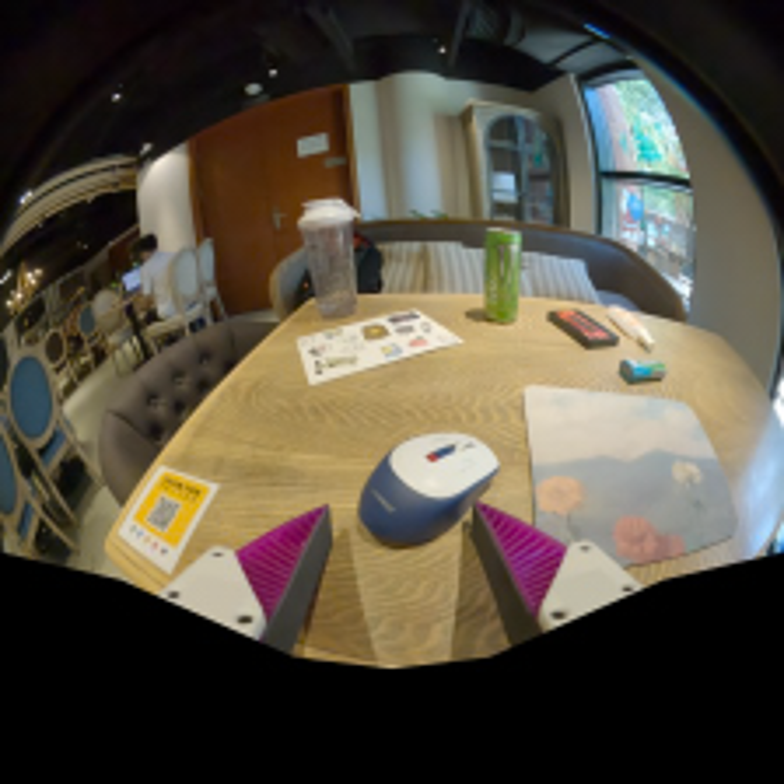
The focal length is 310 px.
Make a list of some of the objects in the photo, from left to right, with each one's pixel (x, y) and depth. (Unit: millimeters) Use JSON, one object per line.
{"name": "brown tufted chair", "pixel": [152, 404], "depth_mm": 554}
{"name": "yellow QR code card", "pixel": [159, 523], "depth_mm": 199}
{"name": "blue upholstered chair", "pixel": [204, 250], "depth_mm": 2491}
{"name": "clear plastic cup", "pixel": [327, 225], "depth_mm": 440}
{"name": "white sticker sheet", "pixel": [330, 355], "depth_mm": 429}
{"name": "striped cushion", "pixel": [404, 271], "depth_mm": 1306}
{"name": "blue and white computer mouse", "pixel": [428, 481], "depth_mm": 194}
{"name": "striped cushion", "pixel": [453, 267], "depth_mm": 1188}
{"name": "green can", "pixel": [502, 281], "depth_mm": 437}
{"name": "striped cushion", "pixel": [565, 278], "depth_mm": 1119}
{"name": "black and red box", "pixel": [575, 323], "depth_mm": 429}
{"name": "blue battery", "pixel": [635, 372], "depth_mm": 303}

